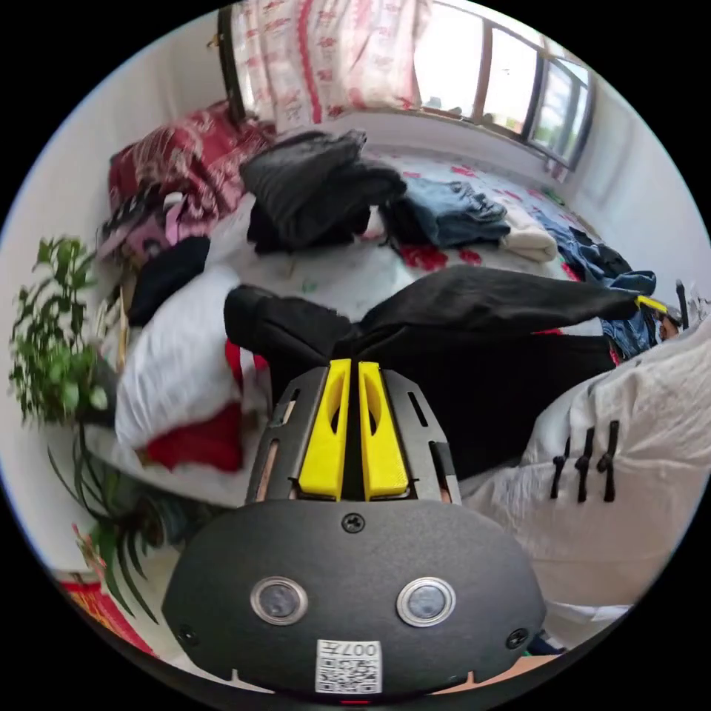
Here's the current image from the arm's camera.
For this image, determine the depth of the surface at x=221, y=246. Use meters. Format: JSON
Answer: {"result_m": 0.644}
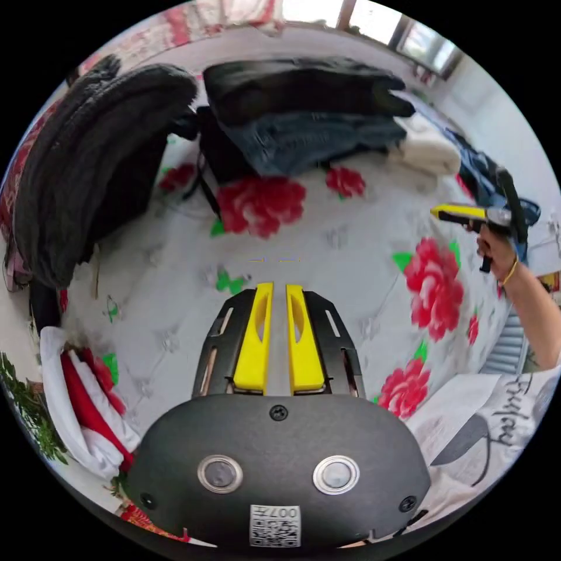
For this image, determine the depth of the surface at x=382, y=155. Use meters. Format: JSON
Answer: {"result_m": 0.294}
